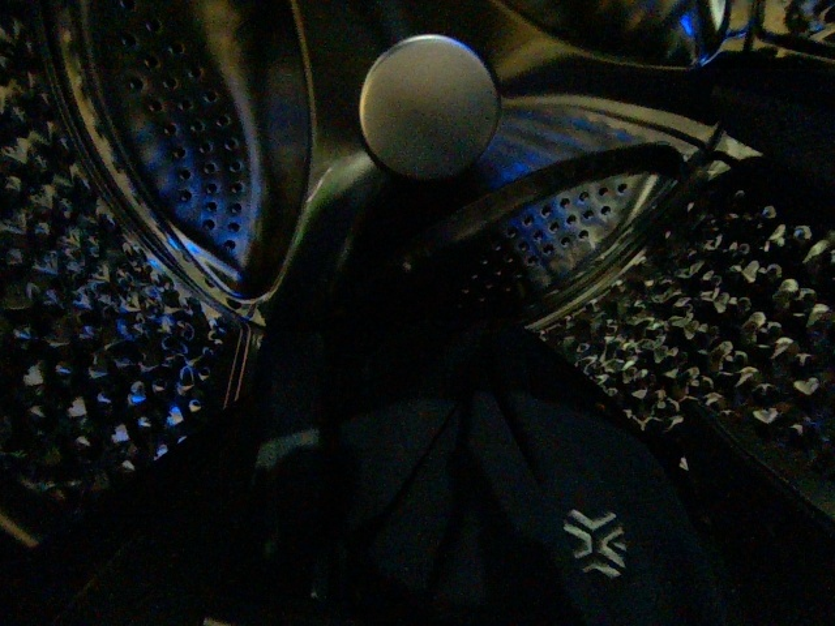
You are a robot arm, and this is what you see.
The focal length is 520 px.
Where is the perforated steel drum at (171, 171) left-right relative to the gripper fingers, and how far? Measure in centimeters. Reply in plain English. Lining my fingers up with the perforated steel drum at (171, 171) takes a sideways move of 19.1 centimetres left.
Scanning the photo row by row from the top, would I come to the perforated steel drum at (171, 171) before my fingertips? Yes.
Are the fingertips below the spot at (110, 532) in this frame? No.
